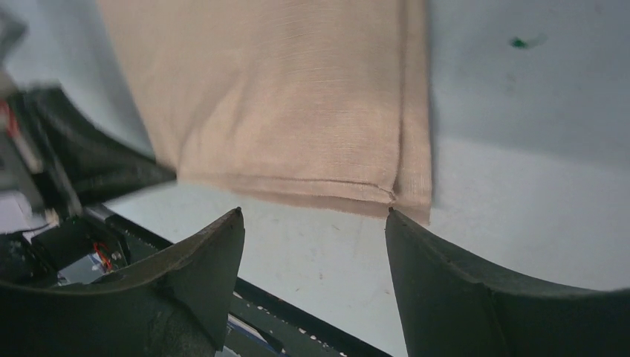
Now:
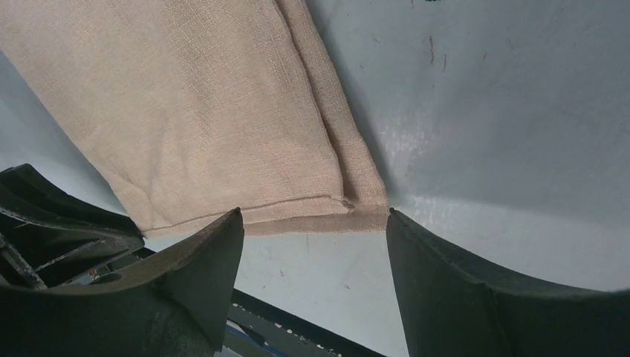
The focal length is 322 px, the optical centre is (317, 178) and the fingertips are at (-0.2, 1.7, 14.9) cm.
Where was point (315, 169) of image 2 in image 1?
[371, 159]
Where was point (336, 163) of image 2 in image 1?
[396, 160]
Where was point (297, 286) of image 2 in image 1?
[334, 290]
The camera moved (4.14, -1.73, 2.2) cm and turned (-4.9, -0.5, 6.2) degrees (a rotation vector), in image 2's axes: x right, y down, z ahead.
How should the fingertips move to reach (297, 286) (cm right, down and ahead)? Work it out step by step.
Same point in image 1: (334, 290)
Lens distortion: small
With the camera's turn undone = (334, 290) rotated by (4.9, 0.5, -6.2) degrees = (347, 258)
Parallax in x = 347 − 297 = 50 px
Pixels from centre = 347 − 317 = 30 px
Depth = (focal length × move right − pixels from centre × move ahead) / parallax = (322 × 4.14 − 30 × 2.2) / 50 = (1333.08 − 66) / 50 = 1267.08 / 50 = 25.3 cm
Right of the camera = (x − centre x) × depth / focal length = (297 − 317) × 25.3 / 322 = -1.6 cm
Down from the camera = (y − centre y) × depth / focal length = (286 − 178) × 25.3 / 322 = 8.5 cm
Offset = (right, down, depth) − fingertips = (-1.6, 8.5, 25.3) − (-0.2, 1.7, 14.9) = (-1.4, 6.8, 10.4) cm
If I closed now, would that point be between the fingertips? no
